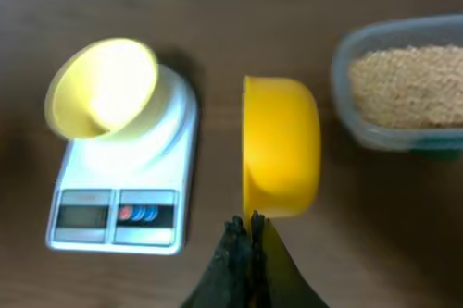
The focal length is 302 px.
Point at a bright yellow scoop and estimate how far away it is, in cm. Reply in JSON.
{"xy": [281, 146], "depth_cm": 10.7}
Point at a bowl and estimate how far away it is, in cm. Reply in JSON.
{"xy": [102, 88], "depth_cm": 34.2}
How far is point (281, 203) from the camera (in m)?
0.11
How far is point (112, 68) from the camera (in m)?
0.33
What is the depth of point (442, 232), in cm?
25.9
